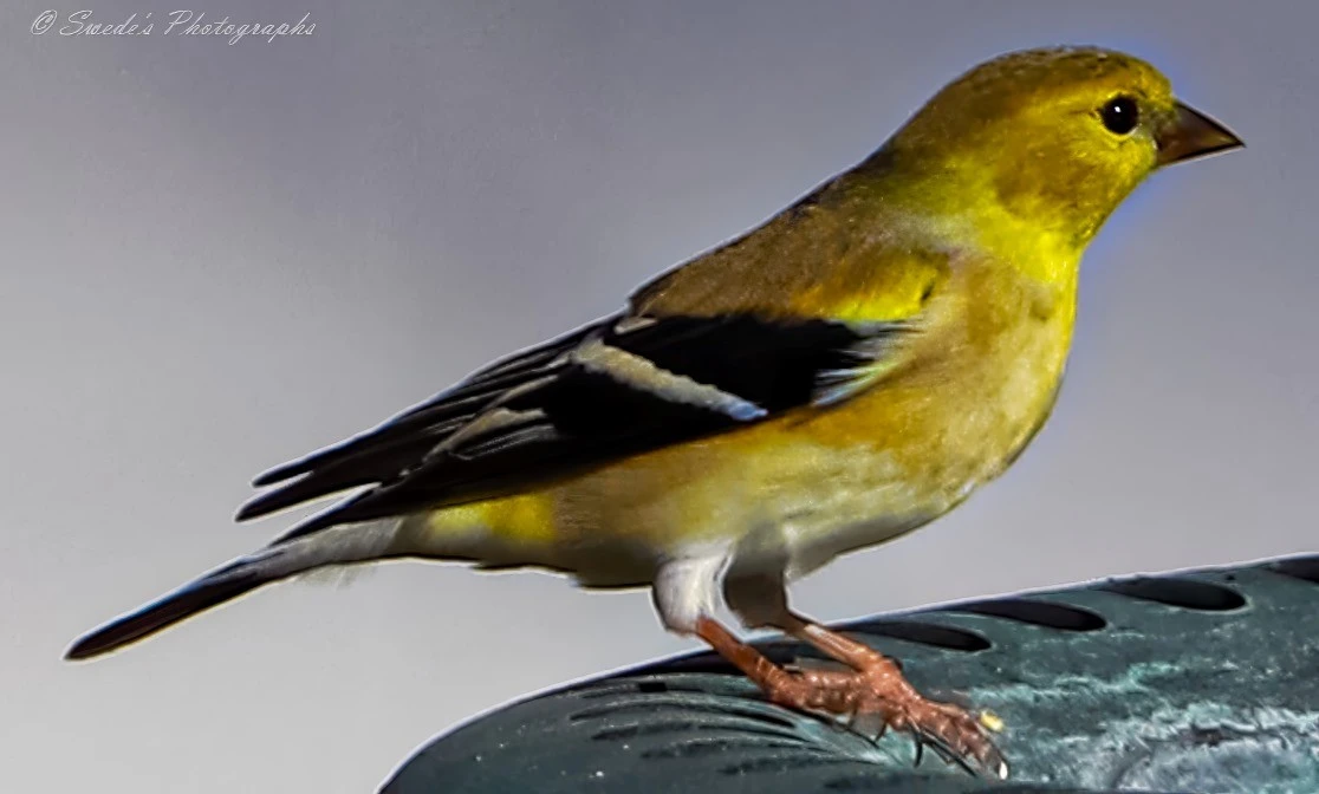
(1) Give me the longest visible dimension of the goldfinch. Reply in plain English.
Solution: close to 12.2 centimeters
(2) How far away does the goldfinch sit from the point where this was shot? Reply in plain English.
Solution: Somewhere near 21.9 centimeters.
